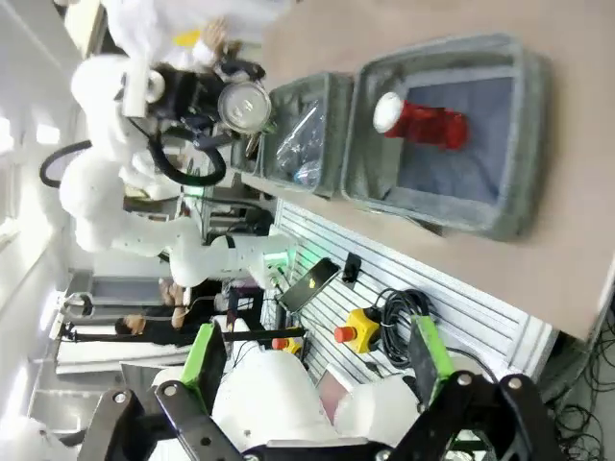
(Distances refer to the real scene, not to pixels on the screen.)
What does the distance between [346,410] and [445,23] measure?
588 millimetres

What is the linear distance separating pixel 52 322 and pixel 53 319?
0.234 ft

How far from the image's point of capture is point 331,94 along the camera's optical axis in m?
0.562

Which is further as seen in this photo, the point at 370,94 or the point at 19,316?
the point at 19,316

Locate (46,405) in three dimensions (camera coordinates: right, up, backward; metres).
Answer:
(-2.624, -1.693, -2.491)

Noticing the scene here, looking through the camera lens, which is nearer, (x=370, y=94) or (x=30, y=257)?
(x=370, y=94)

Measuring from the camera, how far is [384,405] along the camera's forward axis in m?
0.416

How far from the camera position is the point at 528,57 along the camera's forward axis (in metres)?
0.268

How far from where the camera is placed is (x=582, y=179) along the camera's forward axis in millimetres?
281

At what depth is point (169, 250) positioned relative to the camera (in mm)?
1037

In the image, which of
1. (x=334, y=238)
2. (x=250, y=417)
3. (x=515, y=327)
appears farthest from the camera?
(x=334, y=238)

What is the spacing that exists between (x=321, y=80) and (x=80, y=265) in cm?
590.0

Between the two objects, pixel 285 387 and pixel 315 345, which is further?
pixel 315 345

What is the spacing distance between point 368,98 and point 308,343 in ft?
2.523

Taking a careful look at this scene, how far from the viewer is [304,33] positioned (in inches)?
33.69

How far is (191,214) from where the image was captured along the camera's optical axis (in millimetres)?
2693

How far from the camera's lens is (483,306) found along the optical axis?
1.756ft

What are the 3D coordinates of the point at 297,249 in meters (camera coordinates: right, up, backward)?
(-0.036, -0.040, -1.151)

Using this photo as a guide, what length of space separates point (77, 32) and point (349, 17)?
530.4 centimetres

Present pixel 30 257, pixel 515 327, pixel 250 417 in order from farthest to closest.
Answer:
pixel 30 257
pixel 515 327
pixel 250 417

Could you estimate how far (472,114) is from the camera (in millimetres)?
404

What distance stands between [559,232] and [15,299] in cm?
402.6

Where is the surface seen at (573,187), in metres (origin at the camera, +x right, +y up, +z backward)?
(0.281, 0.052, -0.292)
